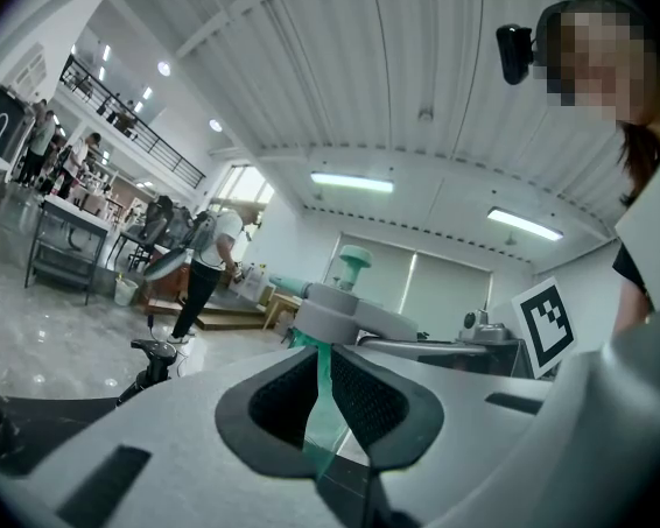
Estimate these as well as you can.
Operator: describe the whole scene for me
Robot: it's a wide, fisheye-style view of a bright indoor workspace with a white ribbed ceiling and a shiny floor. a gripper up close holds a greenish translucent item, with a person near the right edge whose face is blurred out. more people stand around tables on the left, below a balcony with a dark railing.
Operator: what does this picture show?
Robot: it shows a gripper's view of a large white workshop-like room, with a green translucent object between its jaws and people in the background.
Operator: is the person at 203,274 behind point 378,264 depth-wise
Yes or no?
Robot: No.
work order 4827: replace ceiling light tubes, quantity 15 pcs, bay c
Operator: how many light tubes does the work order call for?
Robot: the work order calls for 15 pcs.
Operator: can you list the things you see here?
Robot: there are several people, a gripper holding something green and translucent, a black and white square tag, a dark metal table, a small bin, ceiling lights and a balcony railing.
